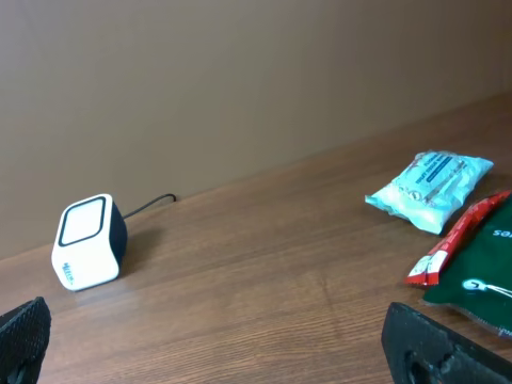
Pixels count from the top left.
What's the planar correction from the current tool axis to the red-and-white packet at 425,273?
Right by 176 millimeters, down by 114 millimeters.
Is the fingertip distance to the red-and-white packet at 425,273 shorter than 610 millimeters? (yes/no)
Yes.
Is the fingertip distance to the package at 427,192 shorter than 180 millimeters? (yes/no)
No.
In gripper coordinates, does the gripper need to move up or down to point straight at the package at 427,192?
Down.
